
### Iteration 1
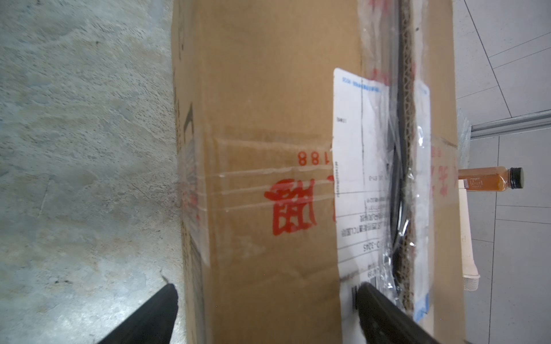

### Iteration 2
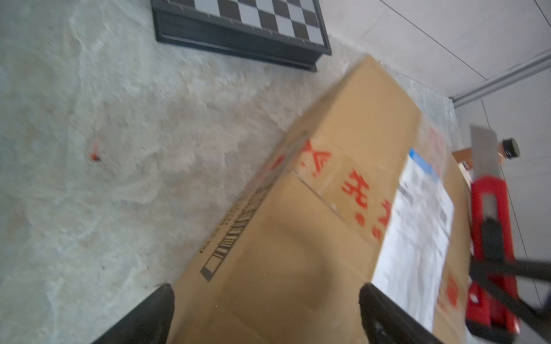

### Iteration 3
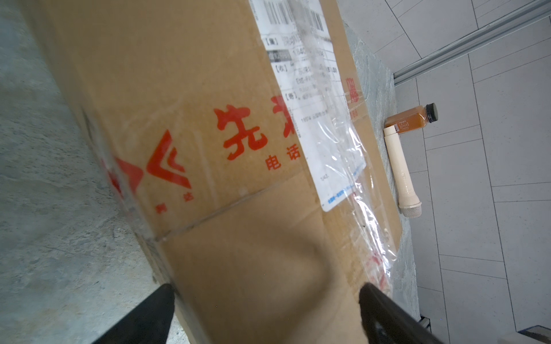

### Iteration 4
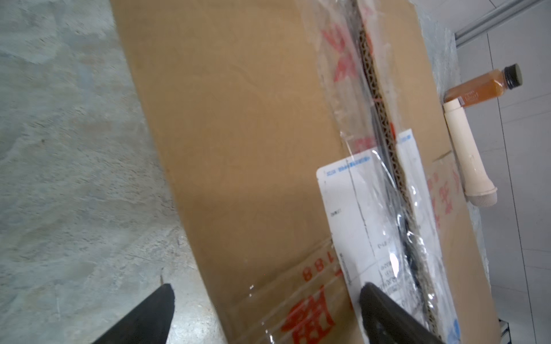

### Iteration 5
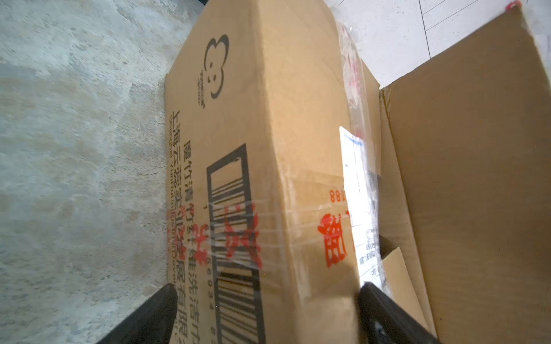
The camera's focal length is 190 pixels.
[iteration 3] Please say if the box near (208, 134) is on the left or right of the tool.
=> left
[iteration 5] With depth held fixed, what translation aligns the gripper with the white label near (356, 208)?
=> right 50 mm, up 29 mm
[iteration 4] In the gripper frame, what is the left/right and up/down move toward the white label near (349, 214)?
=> right 42 mm, up 32 mm
